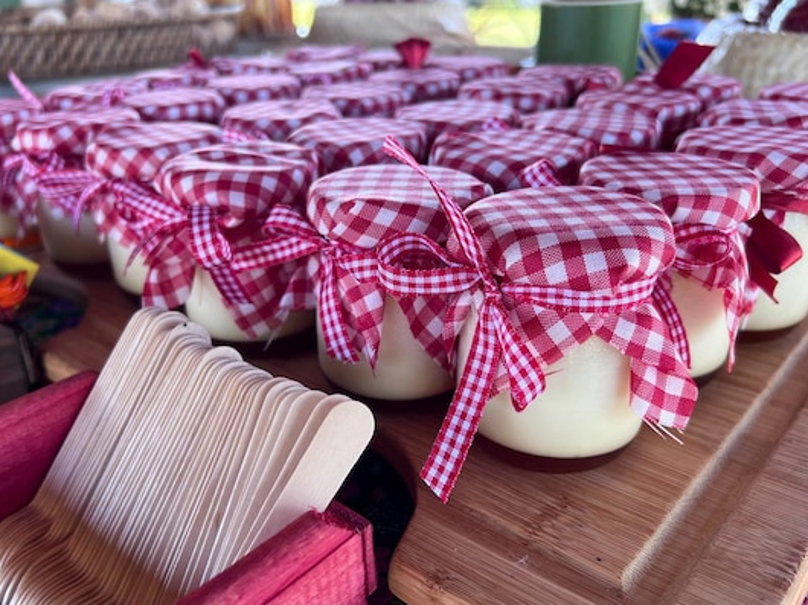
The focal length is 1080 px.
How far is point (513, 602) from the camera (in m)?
0.310
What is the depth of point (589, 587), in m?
0.316
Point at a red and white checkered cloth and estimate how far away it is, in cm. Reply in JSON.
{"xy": [548, 302], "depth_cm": 31.0}
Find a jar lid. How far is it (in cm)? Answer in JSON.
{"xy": [572, 236], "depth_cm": 30.9}
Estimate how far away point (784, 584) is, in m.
0.309
